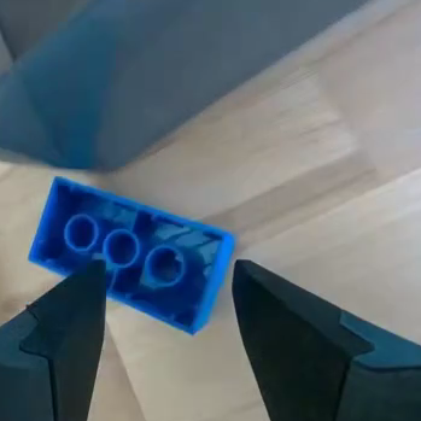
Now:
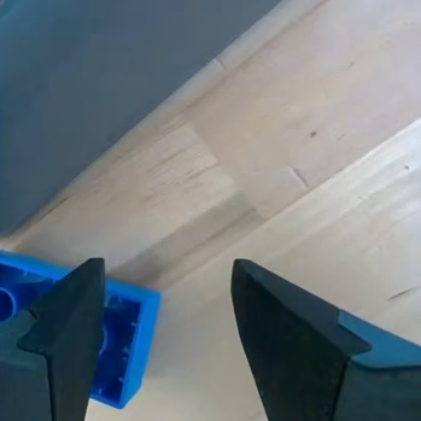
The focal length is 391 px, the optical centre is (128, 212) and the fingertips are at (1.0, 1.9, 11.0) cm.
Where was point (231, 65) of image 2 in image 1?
[370, 20]
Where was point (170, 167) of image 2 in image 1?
[287, 119]
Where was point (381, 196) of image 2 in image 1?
out of view
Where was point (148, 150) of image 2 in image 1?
[267, 101]
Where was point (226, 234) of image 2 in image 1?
[338, 192]
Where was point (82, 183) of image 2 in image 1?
[193, 128]
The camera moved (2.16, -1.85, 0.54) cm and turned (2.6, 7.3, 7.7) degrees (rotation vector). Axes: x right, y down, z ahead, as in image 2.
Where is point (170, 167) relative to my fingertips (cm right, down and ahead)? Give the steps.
Match in image 1: (287, 119)
Lens distortion: small
With the camera's turn undone = (287, 119) rotated by (-2.6, -7.3, -7.7) degrees = (219, 125)
Disparity in x = 219 - 170 = 49 px
Pixels from centre = 219 - 128 = 91 px
Depth = (focal length * move right - pixels from centre * move ahead) / disparity = (391 * 2.16 - 91 * 0.54) / 49 = (844.56 - 49.14) / 49 = 795.42 / 49 = 16.2 cm
Right of the camera = (x - centre x) * depth / focal length = (170 - 128) * 16.2 / 391 = 1.7 cm
Down from the camera = (y - centre y) * depth / focal length = (167 - 212) * 16.2 / 391 = -1.9 cm
From the fingertips = (right, down, depth) - fingertips = (1.7, -1.9, 16.2) - (1.0, 1.9, 11.0) = (0.7, -3.8, 5.2) cm
Would closing now pinch that exact spot? no
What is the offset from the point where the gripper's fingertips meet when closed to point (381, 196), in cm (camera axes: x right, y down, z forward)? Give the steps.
Match in image 1: out of view, so can't triangulate
Depth by eye ≈ 13.8 cm
Right of the camera = (x - centre x) * depth / focal length = (381 - 128) * 13.8 / 391 = 8.9 cm
Down from the camera = (y - centre y) * depth / focal length = (196 - 212) * 13.8 / 391 = -0.6 cm
From the fingertips = (right, down, depth) - fingertips = (8.9, -0.6, 13.8) - (1.0, 1.9, 11.0) = (7.9, -2.5, 2.8) cm
Would closing now pinch that exact spot? no
